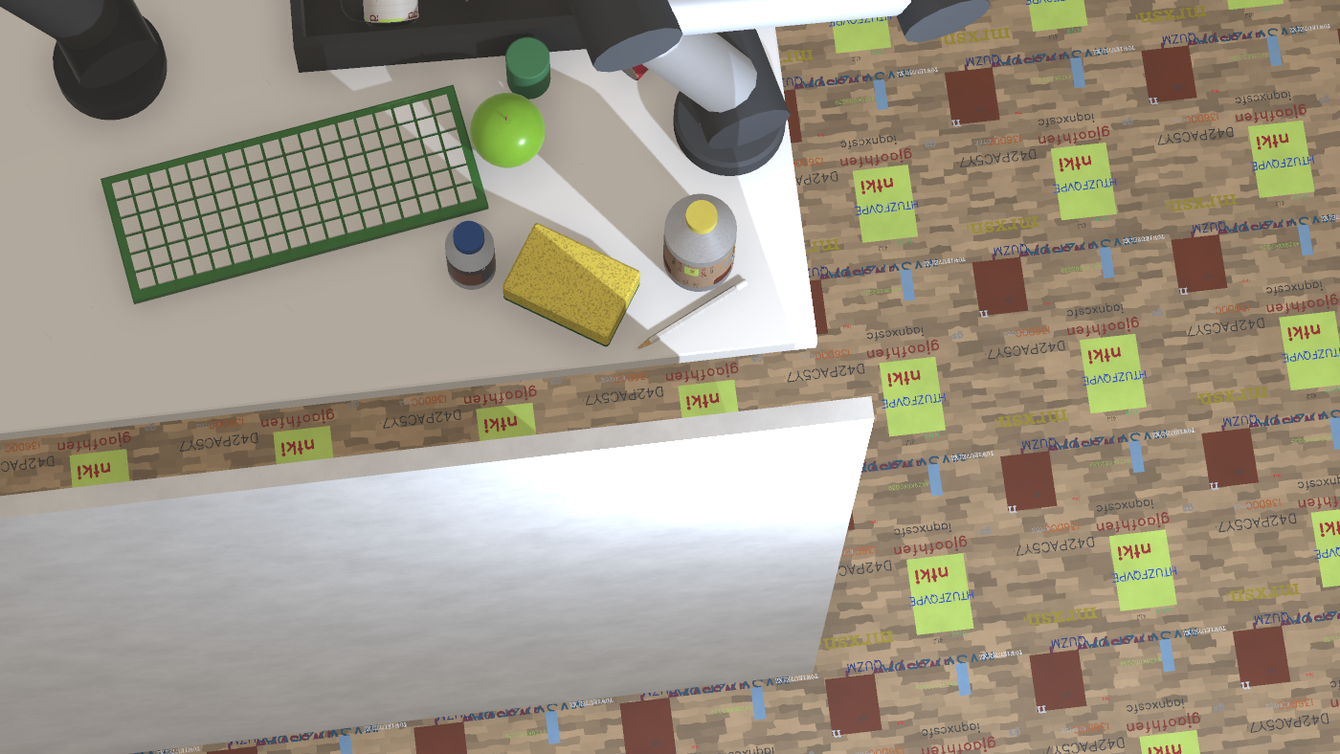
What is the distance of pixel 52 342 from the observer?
426.6cm

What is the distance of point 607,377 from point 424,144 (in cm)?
85.0

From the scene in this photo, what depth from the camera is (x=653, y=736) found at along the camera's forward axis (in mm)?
5000

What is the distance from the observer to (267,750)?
4989mm

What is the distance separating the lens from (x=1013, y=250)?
5.154 meters

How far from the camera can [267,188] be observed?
14.080 feet

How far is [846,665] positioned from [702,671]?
193 millimetres

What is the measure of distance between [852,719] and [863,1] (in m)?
1.280

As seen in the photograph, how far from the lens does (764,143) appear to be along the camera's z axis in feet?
14.082

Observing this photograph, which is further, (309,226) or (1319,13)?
(1319,13)

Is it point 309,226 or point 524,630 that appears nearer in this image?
point 309,226

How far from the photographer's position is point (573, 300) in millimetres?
4244

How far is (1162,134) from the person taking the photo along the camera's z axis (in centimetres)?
519.3

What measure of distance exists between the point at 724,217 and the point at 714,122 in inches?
3.58

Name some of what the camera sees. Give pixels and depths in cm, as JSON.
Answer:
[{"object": "keyboard", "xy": [294, 194], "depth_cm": 429.4}]

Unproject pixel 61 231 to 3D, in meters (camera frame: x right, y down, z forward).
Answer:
(-0.595, -0.143, 4.295)

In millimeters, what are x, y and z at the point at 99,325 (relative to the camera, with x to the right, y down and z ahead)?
(-555, -50, 4271)

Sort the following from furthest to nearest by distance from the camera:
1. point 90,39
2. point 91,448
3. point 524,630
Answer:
point 91,448, point 524,630, point 90,39
